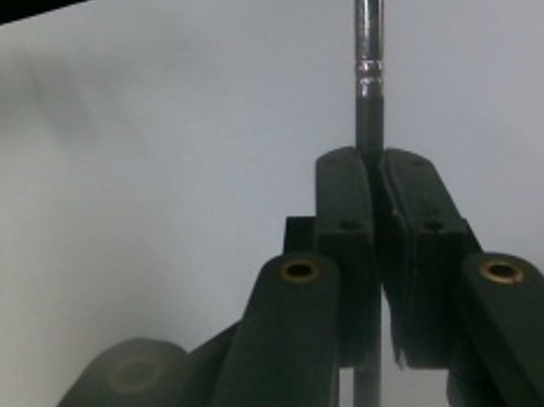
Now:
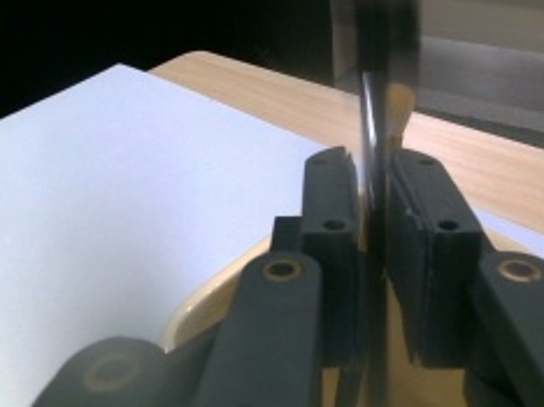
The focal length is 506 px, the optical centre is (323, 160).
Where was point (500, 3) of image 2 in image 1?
out of view
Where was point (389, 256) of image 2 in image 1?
on the gripper
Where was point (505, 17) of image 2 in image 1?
out of view
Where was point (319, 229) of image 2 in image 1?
on the gripper
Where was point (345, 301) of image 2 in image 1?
on the gripper
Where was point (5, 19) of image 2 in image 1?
out of view
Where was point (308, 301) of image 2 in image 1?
on the gripper
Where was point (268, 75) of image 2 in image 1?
out of view
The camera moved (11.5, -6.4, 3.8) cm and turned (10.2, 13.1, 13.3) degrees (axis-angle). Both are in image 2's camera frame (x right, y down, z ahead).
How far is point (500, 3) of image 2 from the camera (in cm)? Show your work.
In image 1: out of view, so can't triangulate
Depth: about 135.1 cm
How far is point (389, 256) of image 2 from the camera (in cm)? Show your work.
In image 1: it moves with the camera, so can't triangulate
Depth: about 8.9 cm
